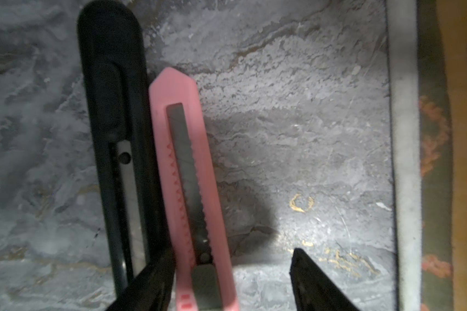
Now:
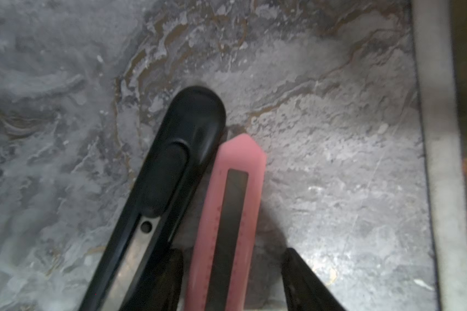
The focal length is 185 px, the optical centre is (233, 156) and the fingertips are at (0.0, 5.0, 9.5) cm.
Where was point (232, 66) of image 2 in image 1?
[219, 4]
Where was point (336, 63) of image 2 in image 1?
[317, 6]
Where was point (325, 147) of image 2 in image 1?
[306, 87]
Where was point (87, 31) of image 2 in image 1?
out of view
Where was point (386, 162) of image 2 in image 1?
[358, 101]
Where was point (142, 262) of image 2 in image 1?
[138, 194]
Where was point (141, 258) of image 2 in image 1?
[136, 190]
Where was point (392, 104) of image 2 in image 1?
[364, 47]
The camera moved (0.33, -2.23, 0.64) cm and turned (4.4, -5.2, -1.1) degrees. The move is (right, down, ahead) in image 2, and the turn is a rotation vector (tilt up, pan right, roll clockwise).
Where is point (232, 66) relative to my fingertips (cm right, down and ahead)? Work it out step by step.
Same point in image 1: (219, 4)
Lens distortion: small
Corrected for the turn = (219, 4) rotated by (-4.4, 5.2, 1.1) degrees = (239, 27)
Parallax in y = 27 - 66 = -39 px
Pixels from centre = 27 - 156 = -129 px
Depth = (focal length × move down - pixels from centre × move ahead) / parallax = (185 × (-2.23) - (-129) × 0.64) / (-39) = (-412.55 - (-82.56)) / (-39) = -329.99 / (-39) = 8.5 cm
Right of the camera ≈ -0.1 cm
Down from the camera ≈ -3.8 cm
Offset = (right, down, depth) - fingertips = (-0.1, -3.8, 8.5) - (0.0, 5.0, 9.5) = (-0.1, -8.8, -1.0) cm
If I closed now, would that point be between the fingertips? no
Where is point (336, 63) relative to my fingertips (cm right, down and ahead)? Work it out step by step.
Same point in image 1: (317, 6)
Lens distortion: small
Corrected for the turn = (317, 6) rotated by (-4.4, 5.2, 1.1) degrees = (335, 24)
Parallax in y = 24 - 63 = -39 px
Pixels from centre = 24 - 156 = -132 px
Depth = (focal length × move down - pixels from centre × move ahead) / parallax = (185 × (-2.23) - (-132) × 0.64) / (-39) = (-412.55 - (-84.48)) / (-39) = -328.07 / (-39) = 8.4 cm
Right of the camera ≈ 4.7 cm
Down from the camera ≈ -3.9 cm
Offset = (right, down, depth) - fingertips = (4.7, -3.9, 8.4) - (0.0, 5.0, 9.5) = (4.7, -8.9, -1.1) cm
If I closed now, would that point be between the fingertips? no
